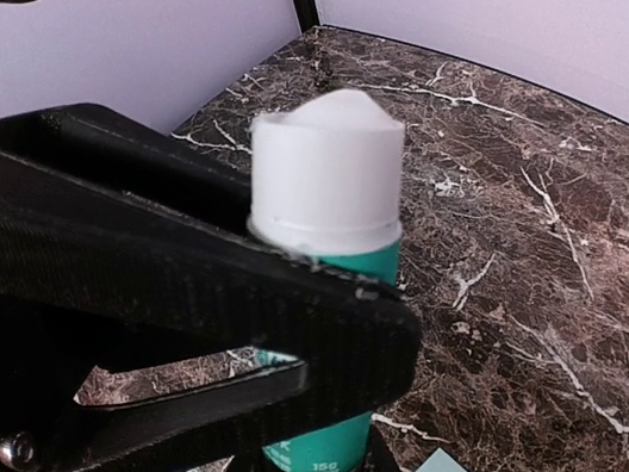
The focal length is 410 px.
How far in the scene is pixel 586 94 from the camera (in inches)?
18.36

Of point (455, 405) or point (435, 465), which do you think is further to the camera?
point (455, 405)

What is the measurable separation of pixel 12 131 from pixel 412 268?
34.9 centimetres

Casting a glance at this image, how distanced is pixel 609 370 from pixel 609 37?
0.403m

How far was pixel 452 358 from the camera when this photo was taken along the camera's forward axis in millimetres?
318

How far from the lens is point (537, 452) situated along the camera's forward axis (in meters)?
0.255

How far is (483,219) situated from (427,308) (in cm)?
11.3

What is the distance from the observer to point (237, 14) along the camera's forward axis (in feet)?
2.031

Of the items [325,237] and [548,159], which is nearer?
[325,237]

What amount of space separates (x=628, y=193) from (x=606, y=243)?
0.275 feet

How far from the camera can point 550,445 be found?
0.837ft

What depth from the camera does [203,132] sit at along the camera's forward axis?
0.564 m

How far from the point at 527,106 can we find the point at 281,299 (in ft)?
1.769

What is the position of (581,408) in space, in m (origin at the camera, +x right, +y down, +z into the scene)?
(0.219, 0.140, 0.264)

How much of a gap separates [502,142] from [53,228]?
0.488 metres

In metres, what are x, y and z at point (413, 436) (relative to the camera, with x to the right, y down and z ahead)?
(0.078, 0.157, 0.287)

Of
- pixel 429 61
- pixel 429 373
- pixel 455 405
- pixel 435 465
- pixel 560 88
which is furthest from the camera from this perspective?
pixel 429 61

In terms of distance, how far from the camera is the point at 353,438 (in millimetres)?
71

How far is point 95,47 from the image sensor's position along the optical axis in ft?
1.516

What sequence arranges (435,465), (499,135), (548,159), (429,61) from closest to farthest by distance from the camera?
1. (435,465)
2. (548,159)
3. (499,135)
4. (429,61)

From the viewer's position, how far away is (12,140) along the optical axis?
0.065 meters

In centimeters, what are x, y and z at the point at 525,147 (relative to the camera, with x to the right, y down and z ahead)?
(25.0, -10.5, 43.1)

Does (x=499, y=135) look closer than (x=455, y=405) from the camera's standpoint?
No
